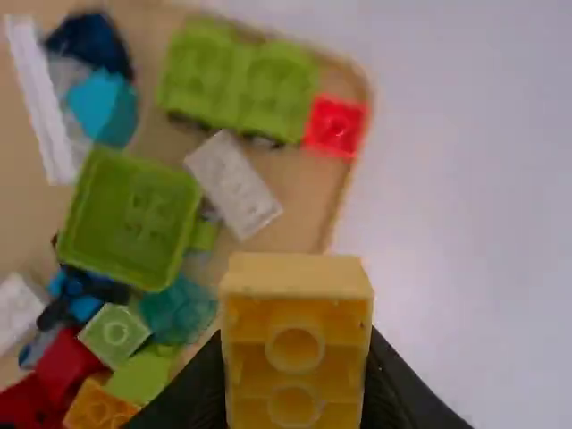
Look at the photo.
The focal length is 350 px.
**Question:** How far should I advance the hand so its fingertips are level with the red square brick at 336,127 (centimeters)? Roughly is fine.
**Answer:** 14 cm

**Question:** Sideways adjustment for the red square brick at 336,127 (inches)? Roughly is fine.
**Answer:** right by 1 in

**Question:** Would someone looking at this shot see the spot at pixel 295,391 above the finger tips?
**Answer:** no

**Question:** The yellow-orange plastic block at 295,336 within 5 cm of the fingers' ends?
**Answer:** yes

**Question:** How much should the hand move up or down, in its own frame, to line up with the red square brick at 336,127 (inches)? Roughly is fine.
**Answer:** up by 1 in

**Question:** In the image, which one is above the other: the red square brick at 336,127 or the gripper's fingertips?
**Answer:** the red square brick at 336,127

